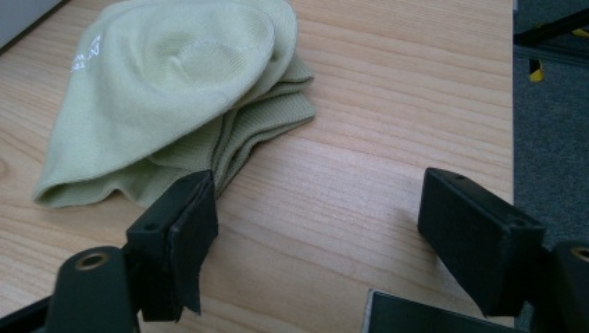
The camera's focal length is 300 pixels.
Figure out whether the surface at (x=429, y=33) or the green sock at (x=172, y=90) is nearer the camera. the green sock at (x=172, y=90)
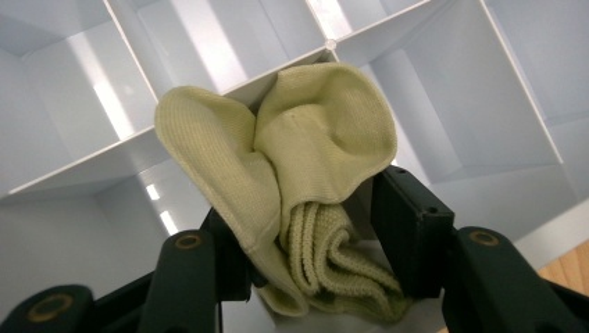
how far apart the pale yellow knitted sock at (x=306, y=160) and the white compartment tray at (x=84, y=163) 6.8 cm
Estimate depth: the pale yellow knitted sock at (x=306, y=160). 9.1 cm
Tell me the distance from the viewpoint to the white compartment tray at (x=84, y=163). 9.2 cm
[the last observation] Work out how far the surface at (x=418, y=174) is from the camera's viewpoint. 15.7 cm
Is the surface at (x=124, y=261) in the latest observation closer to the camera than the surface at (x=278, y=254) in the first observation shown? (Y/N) N
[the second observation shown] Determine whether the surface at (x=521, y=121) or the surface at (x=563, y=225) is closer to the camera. the surface at (x=563, y=225)
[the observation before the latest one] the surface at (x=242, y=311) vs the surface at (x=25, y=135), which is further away the surface at (x=25, y=135)
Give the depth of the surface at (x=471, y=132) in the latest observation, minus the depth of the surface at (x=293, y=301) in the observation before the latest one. 5.1 cm
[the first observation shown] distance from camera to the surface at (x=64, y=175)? 9.8 cm
